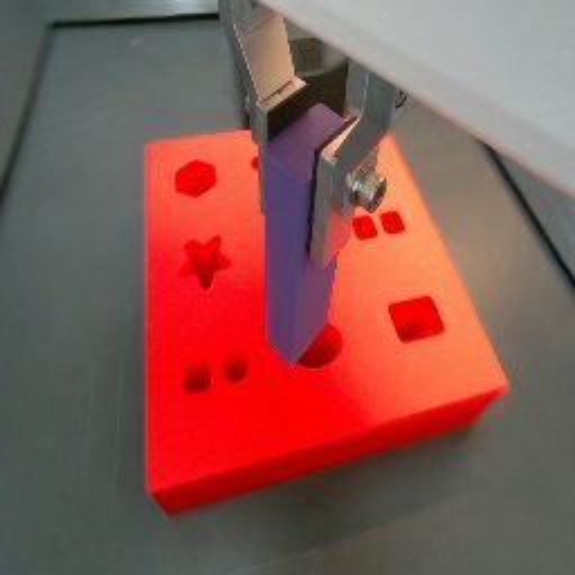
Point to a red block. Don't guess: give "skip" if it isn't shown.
[248, 427]

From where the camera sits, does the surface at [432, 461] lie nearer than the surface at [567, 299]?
Yes

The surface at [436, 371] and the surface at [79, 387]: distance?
Approximately 10 inches.

